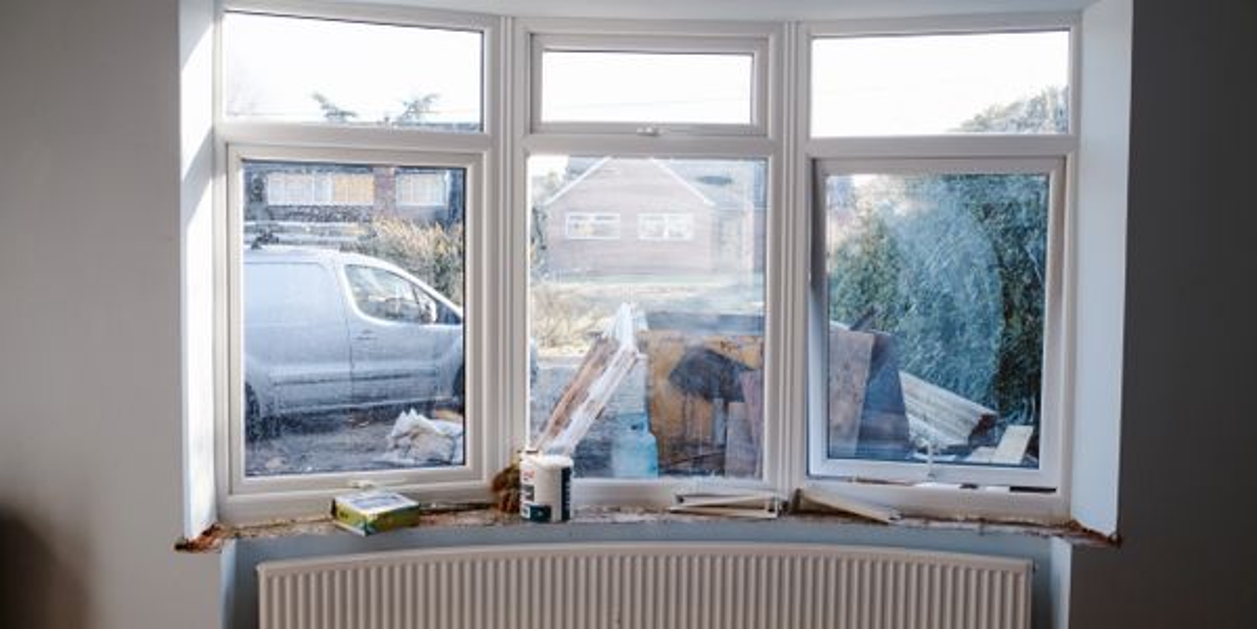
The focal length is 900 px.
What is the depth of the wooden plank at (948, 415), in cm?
304.1
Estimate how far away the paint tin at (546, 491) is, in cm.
282.6
